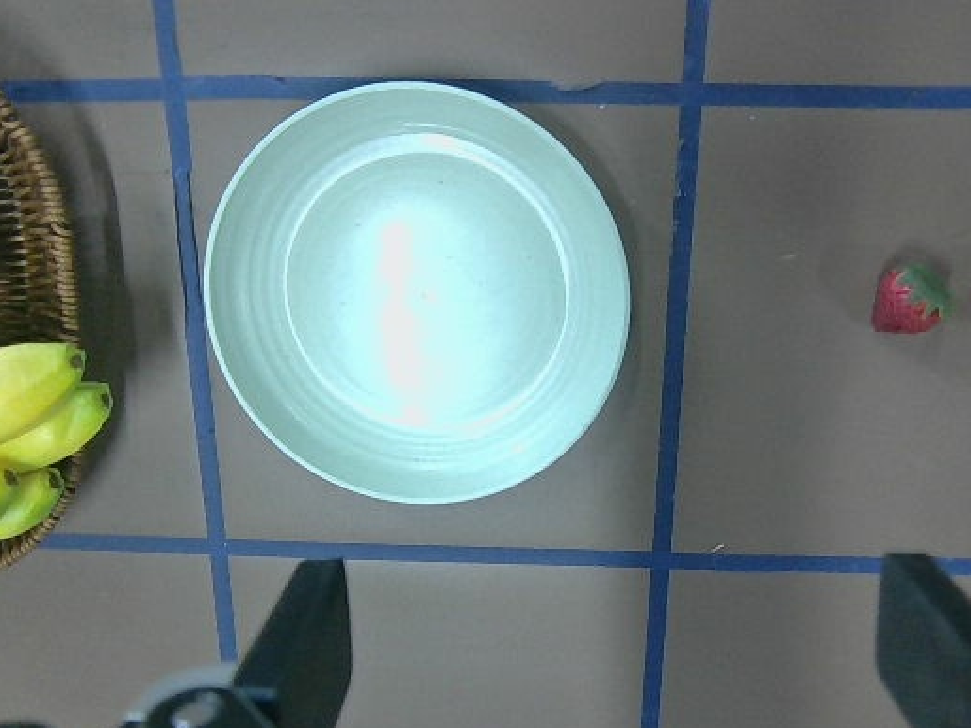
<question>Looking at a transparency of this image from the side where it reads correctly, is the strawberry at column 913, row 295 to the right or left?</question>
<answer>right</answer>
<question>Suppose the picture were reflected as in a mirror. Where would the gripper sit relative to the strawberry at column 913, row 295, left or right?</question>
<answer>right</answer>
